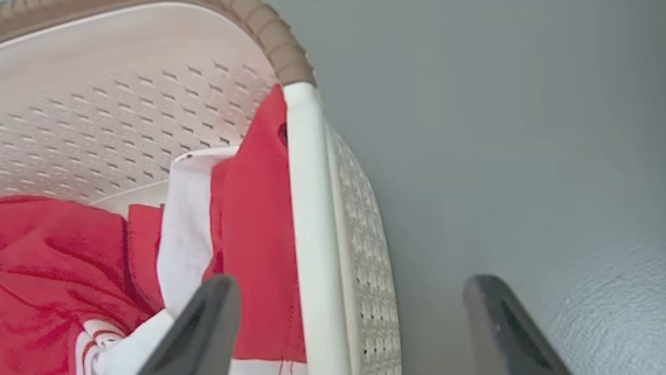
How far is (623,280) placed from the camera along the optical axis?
0.770 feet

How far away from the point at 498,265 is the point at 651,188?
0.230 feet

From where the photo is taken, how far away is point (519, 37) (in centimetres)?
27.3

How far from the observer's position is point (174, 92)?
0.805 feet

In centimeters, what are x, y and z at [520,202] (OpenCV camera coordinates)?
(8.5, 0.7, 25.6)

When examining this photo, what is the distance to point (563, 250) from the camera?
0.25m

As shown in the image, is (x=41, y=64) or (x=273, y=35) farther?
(x=41, y=64)

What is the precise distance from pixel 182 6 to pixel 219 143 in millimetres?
75

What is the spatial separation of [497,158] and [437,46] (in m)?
0.06

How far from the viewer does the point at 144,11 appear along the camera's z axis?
8.30 inches

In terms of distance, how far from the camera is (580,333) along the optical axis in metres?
0.24

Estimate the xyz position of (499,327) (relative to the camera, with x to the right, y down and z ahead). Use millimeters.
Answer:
(27, 23, 91)

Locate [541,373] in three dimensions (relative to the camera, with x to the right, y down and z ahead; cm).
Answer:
(3.1, 2.7, 8.1)

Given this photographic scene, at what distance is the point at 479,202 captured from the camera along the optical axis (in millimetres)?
262

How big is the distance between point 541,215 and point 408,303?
0.235 ft

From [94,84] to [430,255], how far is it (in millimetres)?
166

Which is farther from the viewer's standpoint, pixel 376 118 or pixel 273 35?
pixel 376 118

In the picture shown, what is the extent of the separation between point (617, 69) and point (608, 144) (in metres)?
0.03

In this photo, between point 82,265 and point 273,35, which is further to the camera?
point 82,265

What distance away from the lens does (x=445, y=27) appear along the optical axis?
0.939 ft

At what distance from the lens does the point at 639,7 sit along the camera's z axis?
256 mm
